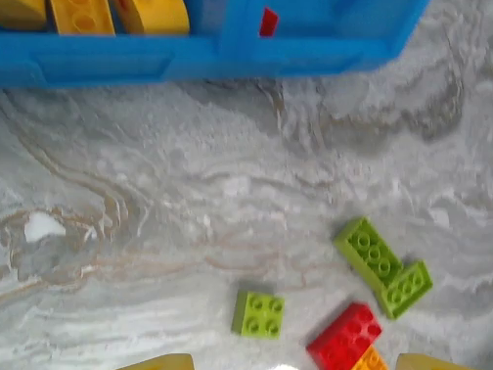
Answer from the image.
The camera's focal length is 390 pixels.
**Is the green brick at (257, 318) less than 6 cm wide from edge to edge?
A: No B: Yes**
B

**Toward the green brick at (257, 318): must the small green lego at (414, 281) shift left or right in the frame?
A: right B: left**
B

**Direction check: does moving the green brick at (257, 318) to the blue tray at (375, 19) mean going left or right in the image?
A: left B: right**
B

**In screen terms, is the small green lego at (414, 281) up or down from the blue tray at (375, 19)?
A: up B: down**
B

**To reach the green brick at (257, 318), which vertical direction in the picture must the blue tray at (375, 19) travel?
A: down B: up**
A

